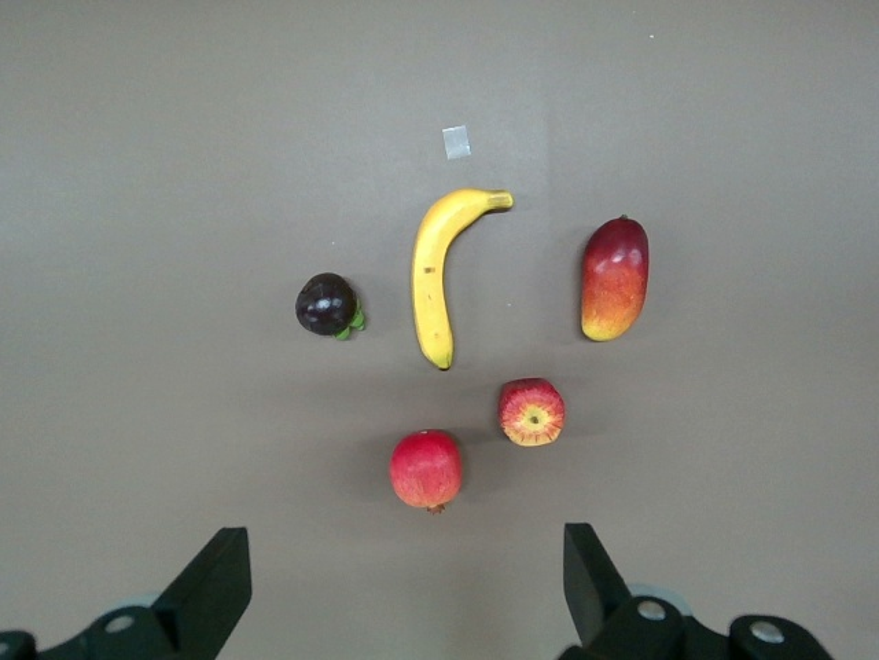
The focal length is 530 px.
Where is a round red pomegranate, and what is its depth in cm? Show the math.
Position in the image: (426, 459)
Edges: (414, 506), (439, 431)
Span in pixels = √((439 − 414)² + (506 − 431)²) = 79 px
Real span ≈ 8.0 cm
Depth = focal length × real span ÷ span in pixels = 530 × 8.0 ÷ 79 = 53.7 cm
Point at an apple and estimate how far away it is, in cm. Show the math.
Position in the image: (532, 404)
Edges: (531, 378), (531, 446)
Span in pixels = 446 − 378 = 68 px
Real span ≈ 6.7 cm
Depth = focal length × real span ÷ span in pixels = 530 × 6.7 ÷ 68 = 52.2 cm
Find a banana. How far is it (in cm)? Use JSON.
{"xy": [462, 206], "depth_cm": 51.6}
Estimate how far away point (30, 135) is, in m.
0.545
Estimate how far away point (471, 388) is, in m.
0.580
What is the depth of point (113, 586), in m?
0.634
